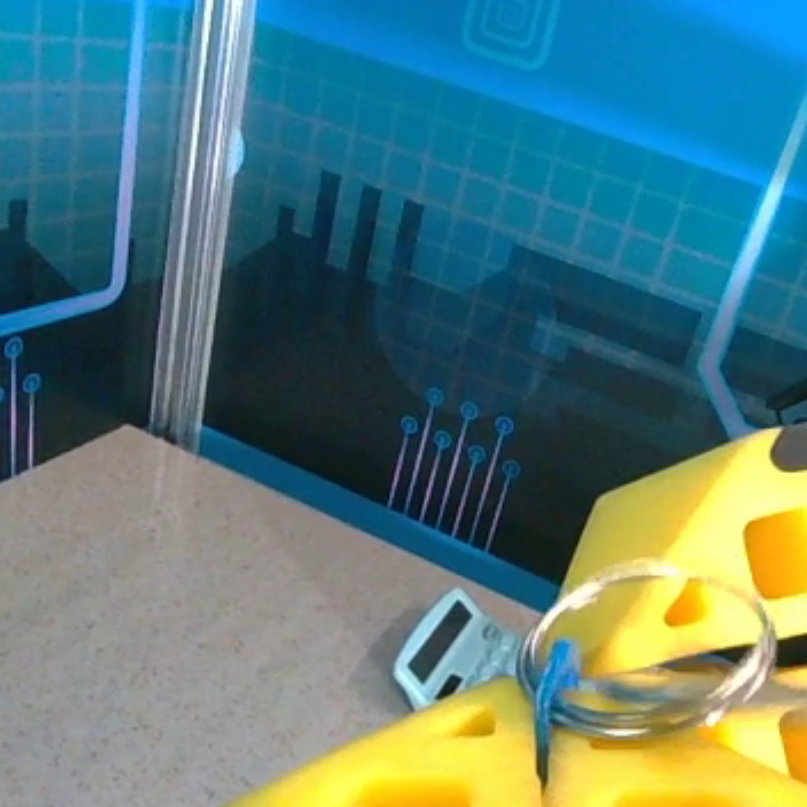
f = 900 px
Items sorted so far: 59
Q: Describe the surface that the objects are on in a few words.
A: A speckled beige tabletop
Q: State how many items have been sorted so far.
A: 59 items
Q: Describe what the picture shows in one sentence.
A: A yellow gripper with a metal wire ring at its jaws is over a speckled beige tabletop, with a small pale calculator-like device nearby and blue patterned panels behind.
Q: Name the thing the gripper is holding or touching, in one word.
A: Ring
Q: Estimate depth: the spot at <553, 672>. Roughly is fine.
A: 9 centimeters
